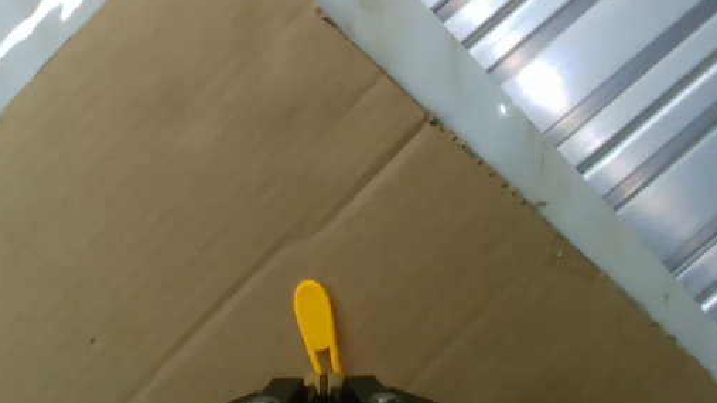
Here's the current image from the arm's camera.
### Find the distance between point x=563, y=191 and the camera. [m] Leave out the unit.
0.298

### What's the depth to point x=324, y=324 in m? Leave out the unit.
0.291

### Please tell me the depth of point x=426, y=147 as seen from the camera. [m] Leave out the unit.
0.295

### How far do you reckon point x=468, y=37 is from point x=267, y=245 in m? Leave out the unit.
0.135

### camera to point x=379, y=328 distance pls
[m] Leave out the unit.
0.293

